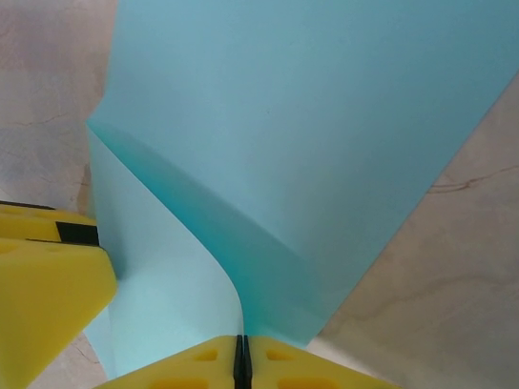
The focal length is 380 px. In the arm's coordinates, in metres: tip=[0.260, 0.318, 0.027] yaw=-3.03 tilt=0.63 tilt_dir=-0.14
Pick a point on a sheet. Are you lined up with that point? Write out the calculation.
Sheet: pixel (318, 107)
Going straight down, the gripper lands at: (273, 325)
Error right in the picture ≈ 0.010 m
Error up in the picture ≈ 0.059 m
Picture right, in the arm's axes = (cos(yaw), sin(yaw)) = (cos(-3.03), sin(-3.03)) = (-0.994, -0.111)
Picture up, in the arm's axes = (-sin(yaw), cos(yaw)) = (0.111, -0.994)
Move = error right * picture right + error up * picture up = 0.010 * (-0.994, -0.111) + 0.059 * (0.111, -0.994) = (-0.003, -0.060) m
Goal = tip + move = (0.260, 0.318) + (-0.003, -0.060) = (0.257, 0.258) m
Distance to move = sqrt((-0.003)^2 + (-0.060)^2) = 0.060 m
Lined up (within 0.02 m)? 0.060 >= 0.02, so no
